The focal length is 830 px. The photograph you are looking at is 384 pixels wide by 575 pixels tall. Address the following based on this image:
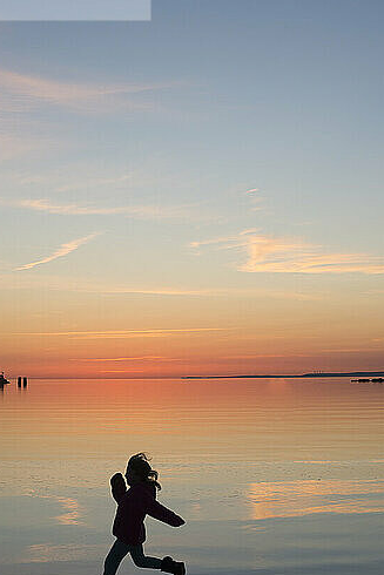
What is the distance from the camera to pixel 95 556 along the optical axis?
16.6m

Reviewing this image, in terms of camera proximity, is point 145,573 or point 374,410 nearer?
point 145,573

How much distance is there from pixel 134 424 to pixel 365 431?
15722 mm

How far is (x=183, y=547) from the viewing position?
17.8m

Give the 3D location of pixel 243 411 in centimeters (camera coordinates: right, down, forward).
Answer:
(442, 1061, 7087)

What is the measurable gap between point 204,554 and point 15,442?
80.1 ft

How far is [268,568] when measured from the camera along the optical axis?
1592cm

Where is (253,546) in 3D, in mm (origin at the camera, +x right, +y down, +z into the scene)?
(1305, 5537, 17718)

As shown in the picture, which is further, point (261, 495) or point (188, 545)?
point (261, 495)

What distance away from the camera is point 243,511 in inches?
843

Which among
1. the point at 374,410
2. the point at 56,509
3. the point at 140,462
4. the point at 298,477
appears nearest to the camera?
the point at 140,462

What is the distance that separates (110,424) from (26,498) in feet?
100

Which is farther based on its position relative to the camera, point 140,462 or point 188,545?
point 188,545

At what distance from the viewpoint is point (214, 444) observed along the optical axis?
3843 centimetres

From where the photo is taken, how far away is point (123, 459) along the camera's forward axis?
108ft

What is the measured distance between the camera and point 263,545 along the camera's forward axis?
1781 centimetres

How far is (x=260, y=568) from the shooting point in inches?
627

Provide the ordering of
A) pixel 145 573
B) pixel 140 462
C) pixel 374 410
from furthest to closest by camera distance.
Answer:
pixel 374 410, pixel 145 573, pixel 140 462

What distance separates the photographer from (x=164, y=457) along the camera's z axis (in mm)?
33662

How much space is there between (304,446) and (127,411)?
37378 millimetres

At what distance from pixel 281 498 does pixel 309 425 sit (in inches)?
1118

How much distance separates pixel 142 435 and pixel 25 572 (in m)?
28.3

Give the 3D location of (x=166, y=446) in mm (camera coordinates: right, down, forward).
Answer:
(-1178, 7277, 37947)
